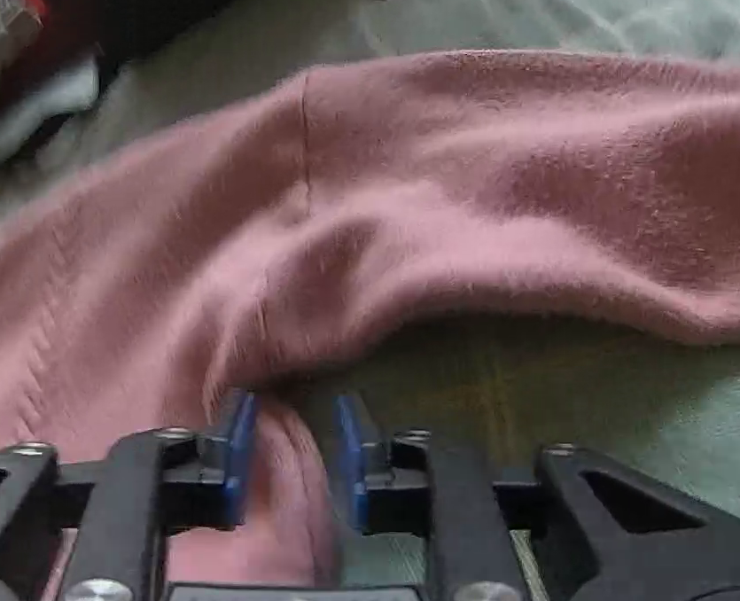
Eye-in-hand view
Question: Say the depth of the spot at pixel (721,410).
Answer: 5.2 inches

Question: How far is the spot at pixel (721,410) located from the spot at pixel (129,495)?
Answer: 4.8 inches

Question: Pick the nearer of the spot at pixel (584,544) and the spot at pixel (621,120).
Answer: The spot at pixel (584,544)

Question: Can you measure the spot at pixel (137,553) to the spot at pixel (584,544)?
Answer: 2.0 inches

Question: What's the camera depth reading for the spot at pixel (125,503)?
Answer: 3.0 inches

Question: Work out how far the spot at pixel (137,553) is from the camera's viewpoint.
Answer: 2.6 inches

